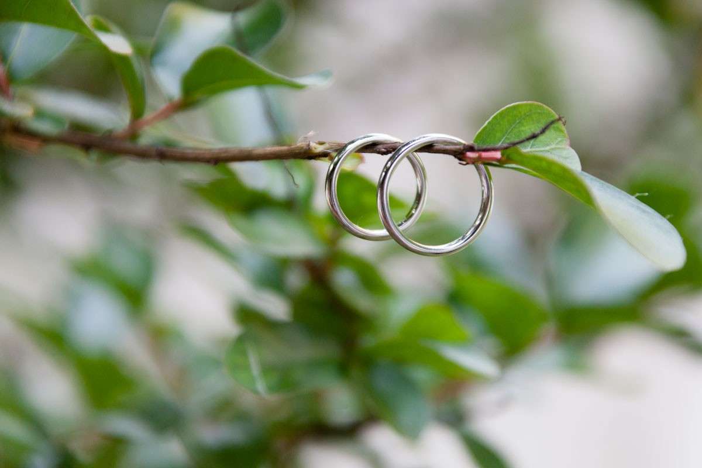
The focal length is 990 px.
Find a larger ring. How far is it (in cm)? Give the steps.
Pixel: (386, 199)
Opposite edges: (393, 153), (470, 243)
Apparent span = √((470 - 393)² + (243 - 153)²) = 118 px
True span ≈ 2.0 cm
Distance = focal length · true span / apparent span = 990 · 2.0 / 118 = 16.8 cm
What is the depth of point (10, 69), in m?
0.207
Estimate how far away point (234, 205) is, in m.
0.230
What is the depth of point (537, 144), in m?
0.165
